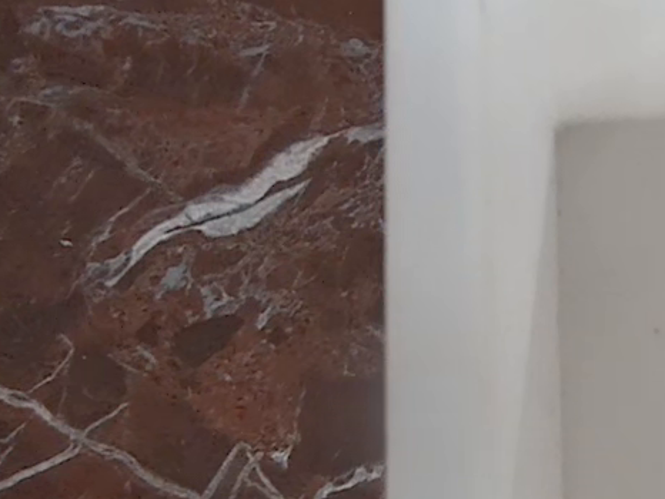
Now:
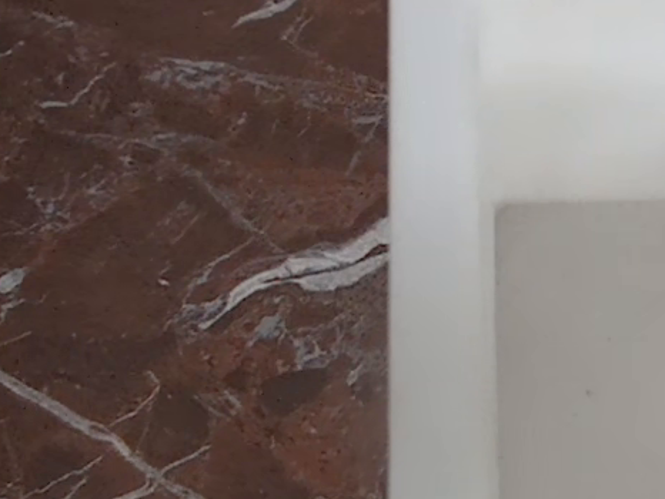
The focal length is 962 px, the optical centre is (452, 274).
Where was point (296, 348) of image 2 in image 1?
[204, 296]
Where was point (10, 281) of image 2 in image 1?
out of view
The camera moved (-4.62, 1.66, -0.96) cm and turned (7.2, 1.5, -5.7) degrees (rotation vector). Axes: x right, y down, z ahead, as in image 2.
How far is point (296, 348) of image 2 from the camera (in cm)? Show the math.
In image 1: (204, 296)
Lens distortion: small
Without the rotation = (204, 296) rotated by (-7.2, -1.5, 5.7) degrees = (167, 392)
Disparity in x = 167 - 296 = -129 px
Pixels from centre = 167 - 452 = -285 px
Depth = (focal length × move right - pixels from centre × move ahead) / disparity = (962 × (-4.62) - (-285) × (-0.96)) / (-129) = (-4444.44 - 273.6) / (-129) = -4718.04 / (-129) = 36.6 cm
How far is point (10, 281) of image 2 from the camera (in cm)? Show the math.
In image 1: out of view, so can't triangulate
Depth by eye ≈ 38.3 cm
